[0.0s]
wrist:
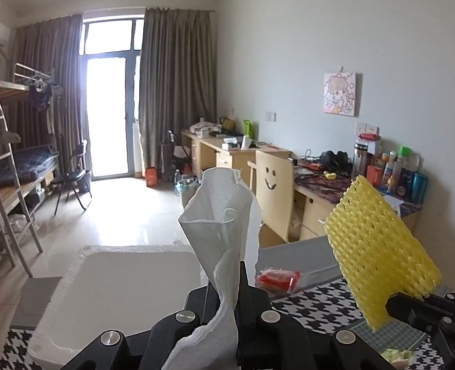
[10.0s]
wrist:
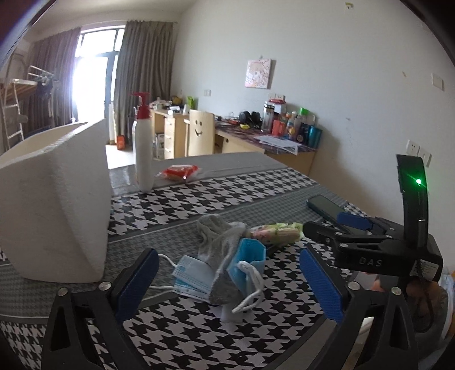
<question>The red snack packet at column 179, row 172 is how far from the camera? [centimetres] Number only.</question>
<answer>38.1</answer>
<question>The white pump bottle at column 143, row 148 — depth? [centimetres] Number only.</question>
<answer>28.7</answer>
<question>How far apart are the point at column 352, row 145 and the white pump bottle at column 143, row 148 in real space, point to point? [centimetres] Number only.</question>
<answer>115.1</answer>
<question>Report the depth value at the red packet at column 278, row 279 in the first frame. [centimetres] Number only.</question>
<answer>43.3</answer>
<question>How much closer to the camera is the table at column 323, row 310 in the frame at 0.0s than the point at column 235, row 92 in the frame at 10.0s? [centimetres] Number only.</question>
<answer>122.8</answer>
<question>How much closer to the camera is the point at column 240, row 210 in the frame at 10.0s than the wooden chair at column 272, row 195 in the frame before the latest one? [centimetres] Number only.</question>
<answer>97.8</answer>
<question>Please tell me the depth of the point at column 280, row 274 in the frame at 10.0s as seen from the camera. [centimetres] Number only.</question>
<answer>21.3</answer>
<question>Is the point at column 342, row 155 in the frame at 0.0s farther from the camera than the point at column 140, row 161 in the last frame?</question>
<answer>Yes</answer>
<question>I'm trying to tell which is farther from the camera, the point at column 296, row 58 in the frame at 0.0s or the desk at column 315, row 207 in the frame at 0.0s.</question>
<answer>point at column 296, row 58 in the frame at 0.0s</answer>
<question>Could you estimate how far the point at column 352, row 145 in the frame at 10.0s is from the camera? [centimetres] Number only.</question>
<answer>88.7</answer>
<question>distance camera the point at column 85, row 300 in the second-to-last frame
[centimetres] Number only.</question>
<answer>20.1</answer>
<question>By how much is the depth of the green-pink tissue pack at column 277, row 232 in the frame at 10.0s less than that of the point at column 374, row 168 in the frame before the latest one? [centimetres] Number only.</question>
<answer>89.4</answer>
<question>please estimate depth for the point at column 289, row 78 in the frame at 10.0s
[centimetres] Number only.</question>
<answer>109.4</answer>
